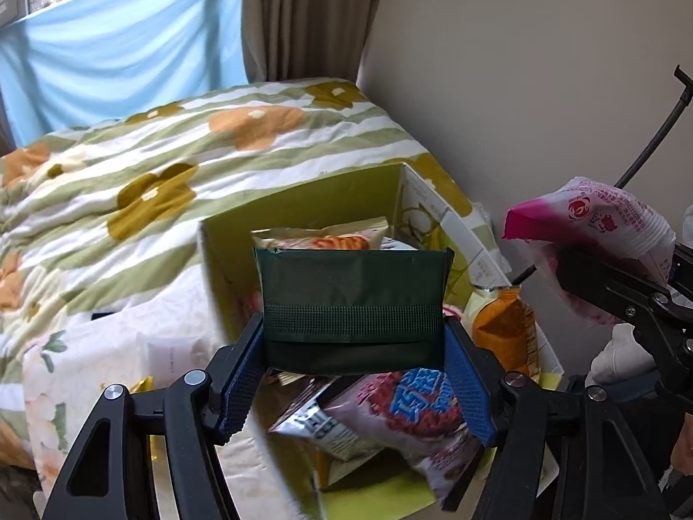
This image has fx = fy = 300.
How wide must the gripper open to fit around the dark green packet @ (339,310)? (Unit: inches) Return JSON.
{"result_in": 1.8}

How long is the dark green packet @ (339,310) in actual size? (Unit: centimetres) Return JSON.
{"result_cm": 6.5}

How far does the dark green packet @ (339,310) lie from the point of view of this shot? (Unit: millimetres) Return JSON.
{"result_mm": 105}

